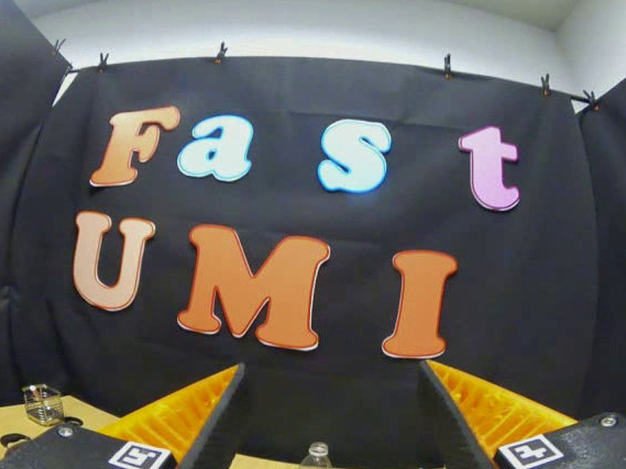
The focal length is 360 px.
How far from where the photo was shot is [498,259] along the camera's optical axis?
824mm

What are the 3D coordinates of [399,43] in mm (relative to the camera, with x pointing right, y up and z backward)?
(578, 1463, -2004)

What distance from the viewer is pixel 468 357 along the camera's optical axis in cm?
77.3

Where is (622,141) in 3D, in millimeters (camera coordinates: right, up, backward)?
(1003, 327, -776)

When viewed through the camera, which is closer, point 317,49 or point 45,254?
point 45,254

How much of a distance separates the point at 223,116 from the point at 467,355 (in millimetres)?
999

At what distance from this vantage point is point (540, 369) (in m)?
0.725

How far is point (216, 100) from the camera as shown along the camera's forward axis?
986mm

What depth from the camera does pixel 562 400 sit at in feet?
2.231

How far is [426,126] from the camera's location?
0.937 meters

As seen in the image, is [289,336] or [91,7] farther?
[91,7]

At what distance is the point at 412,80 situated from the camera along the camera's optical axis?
1000 millimetres

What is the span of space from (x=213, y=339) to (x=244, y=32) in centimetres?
210.1

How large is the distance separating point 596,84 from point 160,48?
3145mm

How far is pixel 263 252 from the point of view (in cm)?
86.0

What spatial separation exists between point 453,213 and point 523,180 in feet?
0.883

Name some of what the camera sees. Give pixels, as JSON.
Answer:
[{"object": "glass holder", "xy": [42, 404]}]

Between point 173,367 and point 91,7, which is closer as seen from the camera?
point 173,367
